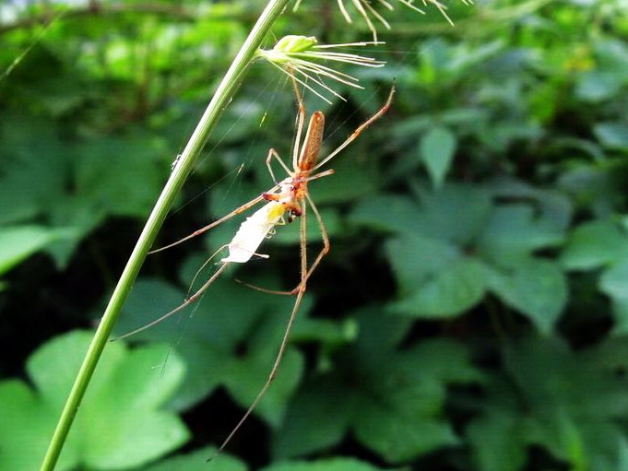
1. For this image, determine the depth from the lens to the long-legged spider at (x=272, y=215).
10.9 centimeters
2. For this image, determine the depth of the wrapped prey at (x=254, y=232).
10.3 centimeters
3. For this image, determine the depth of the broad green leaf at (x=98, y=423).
22.2 centimeters
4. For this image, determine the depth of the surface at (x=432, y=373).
26.5 centimeters
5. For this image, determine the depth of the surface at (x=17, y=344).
29.9 centimeters
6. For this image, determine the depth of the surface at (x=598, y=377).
27.6 centimeters
